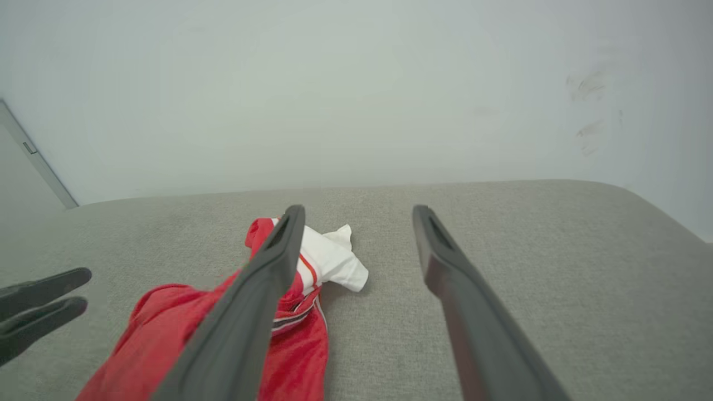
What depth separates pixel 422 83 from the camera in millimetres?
516

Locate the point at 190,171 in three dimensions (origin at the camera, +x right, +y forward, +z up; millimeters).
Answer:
(-422, 692, 67)

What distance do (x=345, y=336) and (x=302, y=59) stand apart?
1.618ft

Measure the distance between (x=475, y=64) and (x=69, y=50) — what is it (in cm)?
87.3

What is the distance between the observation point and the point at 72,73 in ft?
1.97

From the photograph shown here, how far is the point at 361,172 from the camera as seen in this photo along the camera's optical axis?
0.63 m

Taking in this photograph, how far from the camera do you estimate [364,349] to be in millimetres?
212

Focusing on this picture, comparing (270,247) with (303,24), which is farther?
(303,24)

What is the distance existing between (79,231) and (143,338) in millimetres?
430

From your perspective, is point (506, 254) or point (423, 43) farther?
point (423, 43)

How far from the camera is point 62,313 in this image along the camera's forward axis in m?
0.16

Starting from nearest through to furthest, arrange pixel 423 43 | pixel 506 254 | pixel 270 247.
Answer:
1. pixel 270 247
2. pixel 506 254
3. pixel 423 43

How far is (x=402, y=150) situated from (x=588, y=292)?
0.41m

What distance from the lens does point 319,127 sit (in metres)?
0.58

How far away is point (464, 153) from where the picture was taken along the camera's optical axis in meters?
0.57

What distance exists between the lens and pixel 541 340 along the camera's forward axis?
0.20 m

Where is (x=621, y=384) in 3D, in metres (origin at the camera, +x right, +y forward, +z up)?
(0.180, 0.169, -0.126)

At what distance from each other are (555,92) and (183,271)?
0.66 metres

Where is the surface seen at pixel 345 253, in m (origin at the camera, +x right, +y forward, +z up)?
(-0.009, 0.261, -0.054)

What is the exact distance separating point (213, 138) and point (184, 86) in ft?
0.40

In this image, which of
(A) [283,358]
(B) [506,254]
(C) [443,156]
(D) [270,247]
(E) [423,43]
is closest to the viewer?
(D) [270,247]

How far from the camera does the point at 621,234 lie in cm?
29.0
